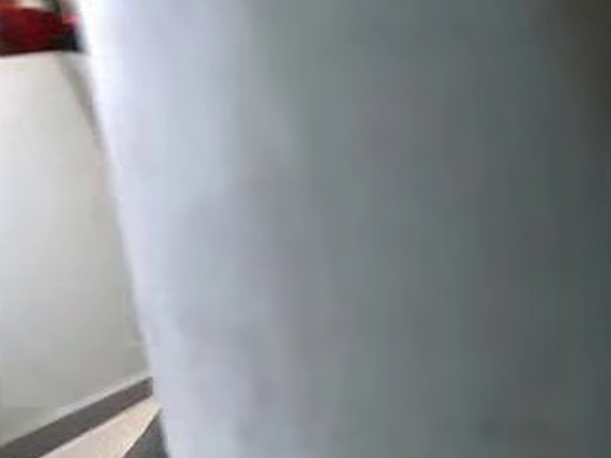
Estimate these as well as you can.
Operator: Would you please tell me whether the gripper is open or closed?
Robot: Can't tell; no gripper is clearly visible.
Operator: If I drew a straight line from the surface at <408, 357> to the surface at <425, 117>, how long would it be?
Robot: approx. 1.6 cm
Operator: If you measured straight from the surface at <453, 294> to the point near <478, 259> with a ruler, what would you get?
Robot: approx. 0.3 cm
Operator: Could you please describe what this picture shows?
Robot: A blurry, pale grey surface very close to the camera fills most of the view, with a whitish wall-like surface, a dark strip along its base, a bit of light floor and a patch of red visible at the left.
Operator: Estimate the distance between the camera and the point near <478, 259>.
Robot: approx. 4.8 cm
